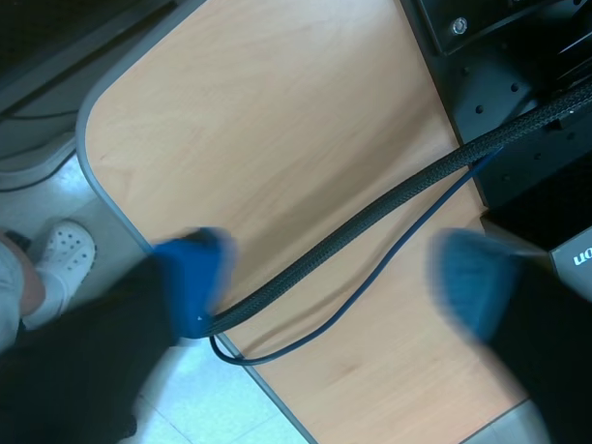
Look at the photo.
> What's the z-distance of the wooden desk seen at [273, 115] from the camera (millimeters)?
261
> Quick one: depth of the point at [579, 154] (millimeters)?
303
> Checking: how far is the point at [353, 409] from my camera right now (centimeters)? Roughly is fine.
36
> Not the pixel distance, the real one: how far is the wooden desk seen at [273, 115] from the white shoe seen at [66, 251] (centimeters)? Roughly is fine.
86
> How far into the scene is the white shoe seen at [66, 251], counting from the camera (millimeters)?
913
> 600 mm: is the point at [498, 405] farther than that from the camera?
no
